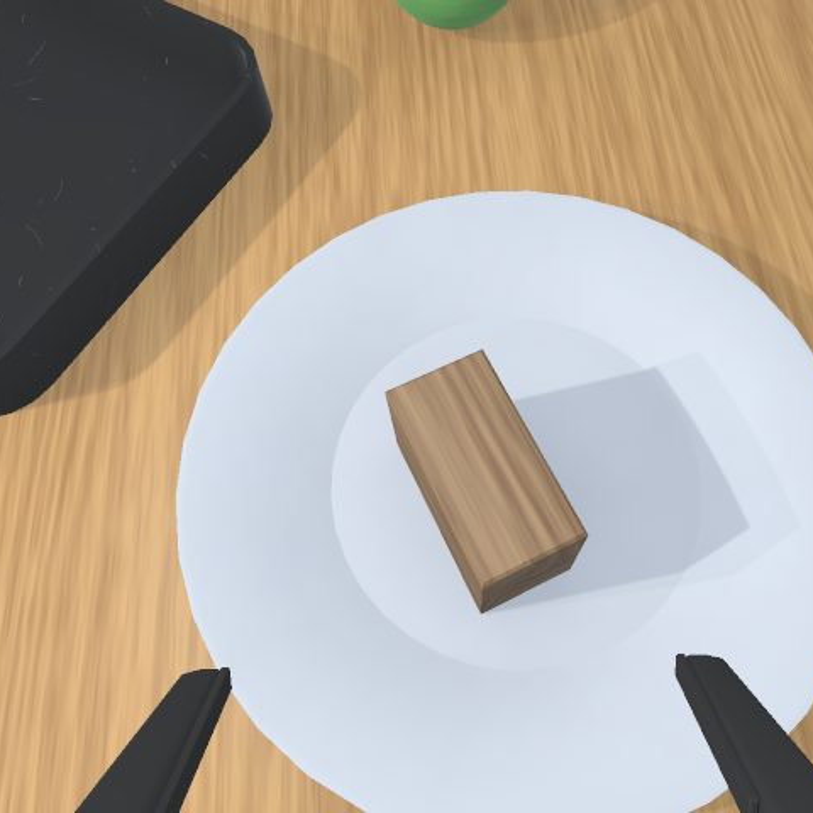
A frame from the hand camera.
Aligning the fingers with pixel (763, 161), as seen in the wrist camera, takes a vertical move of 0.089 meters up.
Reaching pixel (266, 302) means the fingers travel 0.068 meters left, 0.036 meters up and 0.179 meters forward.
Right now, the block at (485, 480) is 0.101 meters from the gripper tips.
